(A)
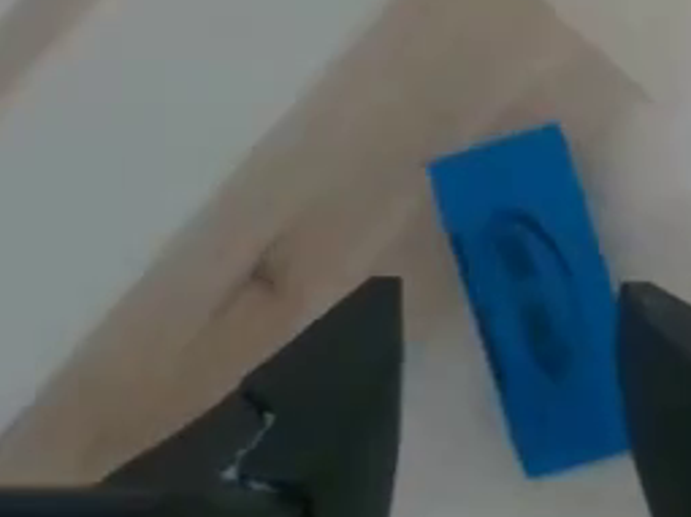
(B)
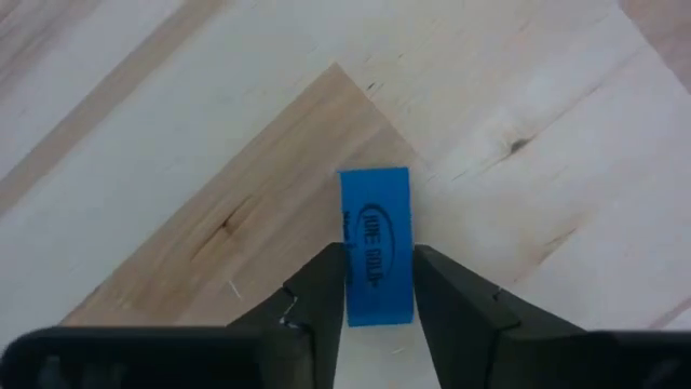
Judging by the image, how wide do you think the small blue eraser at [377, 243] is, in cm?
About 1.7cm.
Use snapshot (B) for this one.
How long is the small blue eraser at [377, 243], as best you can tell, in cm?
About 4.1cm, I think.
